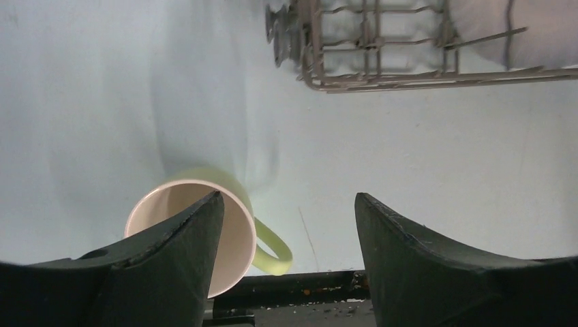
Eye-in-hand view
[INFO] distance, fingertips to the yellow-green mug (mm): 67
